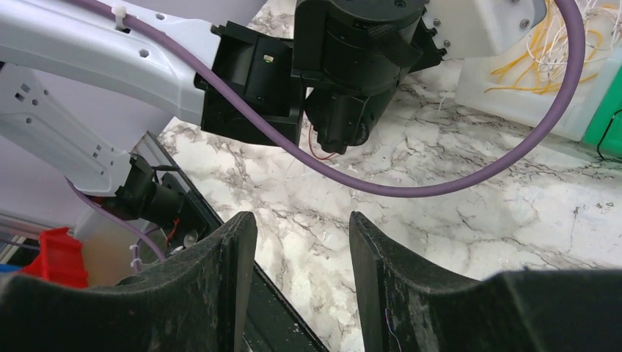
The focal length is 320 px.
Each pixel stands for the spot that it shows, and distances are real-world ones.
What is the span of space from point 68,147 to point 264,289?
279mm

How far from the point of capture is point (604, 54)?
1.015ft

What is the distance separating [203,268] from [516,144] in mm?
342

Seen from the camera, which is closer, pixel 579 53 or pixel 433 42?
pixel 579 53

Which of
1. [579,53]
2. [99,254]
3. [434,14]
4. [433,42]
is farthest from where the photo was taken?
[99,254]

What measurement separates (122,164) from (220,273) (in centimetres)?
40.6

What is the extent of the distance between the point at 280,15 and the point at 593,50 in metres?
0.545

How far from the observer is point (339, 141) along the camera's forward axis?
0.242 metres

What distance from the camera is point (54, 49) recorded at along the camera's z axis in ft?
0.664

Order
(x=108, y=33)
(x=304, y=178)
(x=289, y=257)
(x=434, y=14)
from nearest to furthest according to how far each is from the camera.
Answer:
(x=108, y=33) → (x=434, y=14) → (x=289, y=257) → (x=304, y=178)

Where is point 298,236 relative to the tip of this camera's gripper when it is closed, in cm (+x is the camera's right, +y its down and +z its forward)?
(-1.4, 5.6, 26.2)

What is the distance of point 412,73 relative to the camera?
43.0 cm

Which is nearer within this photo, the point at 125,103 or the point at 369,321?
the point at 369,321

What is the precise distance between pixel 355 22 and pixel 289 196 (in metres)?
0.308

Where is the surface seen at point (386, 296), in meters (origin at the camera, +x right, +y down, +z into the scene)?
(0.017, 0.027, 0.072)

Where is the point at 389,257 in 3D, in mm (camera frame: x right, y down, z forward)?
(22, 22, 90)

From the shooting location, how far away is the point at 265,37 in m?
0.236

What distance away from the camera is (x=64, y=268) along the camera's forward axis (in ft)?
1.923

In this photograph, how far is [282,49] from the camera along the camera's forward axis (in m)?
0.237

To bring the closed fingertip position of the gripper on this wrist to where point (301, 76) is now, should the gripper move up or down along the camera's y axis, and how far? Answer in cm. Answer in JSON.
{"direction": "up", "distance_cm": 8.5}

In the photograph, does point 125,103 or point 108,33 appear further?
point 125,103

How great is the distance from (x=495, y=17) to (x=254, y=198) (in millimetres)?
370

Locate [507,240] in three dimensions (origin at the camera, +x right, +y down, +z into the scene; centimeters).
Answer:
(18.0, 5.7, 29.2)

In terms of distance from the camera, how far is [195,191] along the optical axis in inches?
22.18

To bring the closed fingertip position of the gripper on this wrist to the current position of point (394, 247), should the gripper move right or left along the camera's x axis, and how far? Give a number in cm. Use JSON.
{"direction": "right", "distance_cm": 3.0}

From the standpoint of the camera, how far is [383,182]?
0.381m

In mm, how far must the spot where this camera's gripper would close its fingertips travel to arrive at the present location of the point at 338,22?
105
